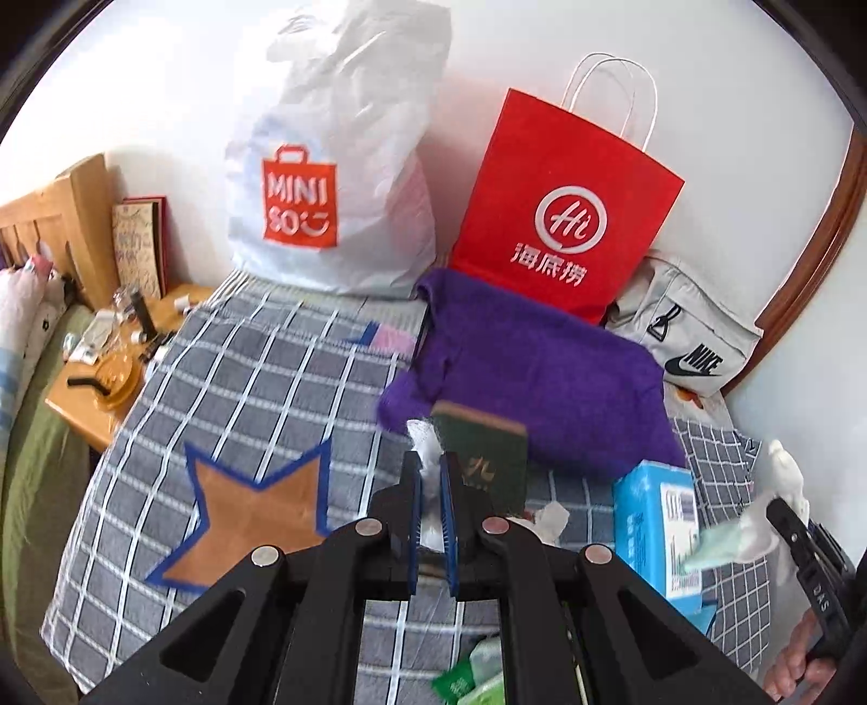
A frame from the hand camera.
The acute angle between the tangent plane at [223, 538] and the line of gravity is 90°.
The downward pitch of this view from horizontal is 46°.
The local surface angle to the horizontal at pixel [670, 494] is 2°.
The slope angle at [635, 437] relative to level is 6°.
